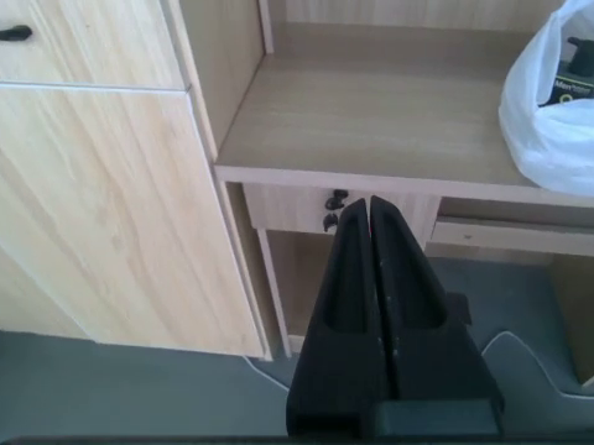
Between the spot at pixel 160,336 and the pump bottle near 576,76, what's the distance? Round it.
=> Looks like 0.95 m.
quick check: the pump bottle near 576,76 or the spot at pixel 187,267 closer to cam?
=> The pump bottle near 576,76 is nearer the lens.
Less than 0.24 m from the camera: is that where the spot at pixel 87,165 is? Answer yes or no.
=> no
which is deeper the spot at pixel 52,208 or the spot at pixel 160,336
=> The spot at pixel 160,336 is the farther one.
Compute the depth of the spot at pixel 537,283 in camera coordinates. Round it.
=> Its depth is about 1.16 m.
Is it the case that the spot at pixel 116,420 is closer to the camera than the spot at pixel 344,43? Answer yes or no.
=> no
